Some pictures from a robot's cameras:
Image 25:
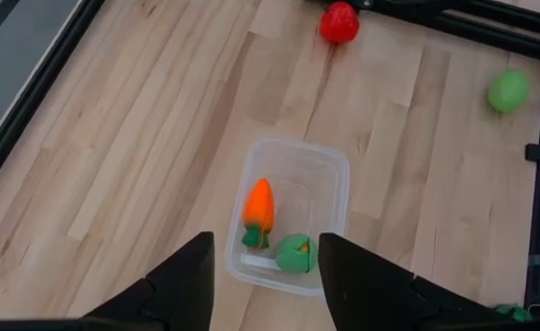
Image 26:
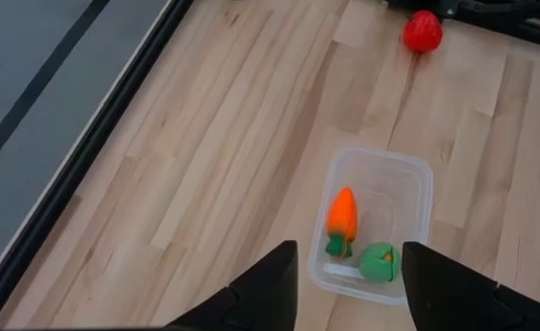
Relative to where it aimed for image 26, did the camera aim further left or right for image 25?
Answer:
right
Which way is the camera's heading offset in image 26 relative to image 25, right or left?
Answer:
left
